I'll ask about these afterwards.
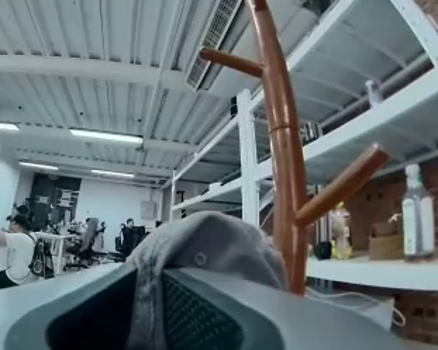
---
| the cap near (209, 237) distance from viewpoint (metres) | 0.12 |
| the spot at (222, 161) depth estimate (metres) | 2.22 |
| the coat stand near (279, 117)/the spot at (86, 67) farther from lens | spot at (86, 67) |
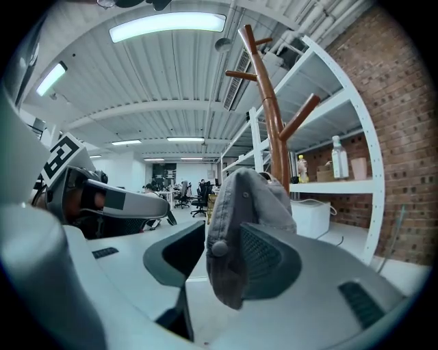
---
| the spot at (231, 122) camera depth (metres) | 2.90 |
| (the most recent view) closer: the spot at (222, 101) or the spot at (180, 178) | spot at (222, 101) |
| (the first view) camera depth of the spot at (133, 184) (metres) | 4.22 |
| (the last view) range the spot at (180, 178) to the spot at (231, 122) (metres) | 3.00 |
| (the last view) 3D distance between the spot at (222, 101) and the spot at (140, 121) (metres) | 2.43 |
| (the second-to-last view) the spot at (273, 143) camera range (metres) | 0.23 |
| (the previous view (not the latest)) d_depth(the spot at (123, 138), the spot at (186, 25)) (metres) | 1.31 |
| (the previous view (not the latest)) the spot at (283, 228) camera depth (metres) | 0.20 |
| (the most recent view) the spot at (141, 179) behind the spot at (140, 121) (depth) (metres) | 1.67 |
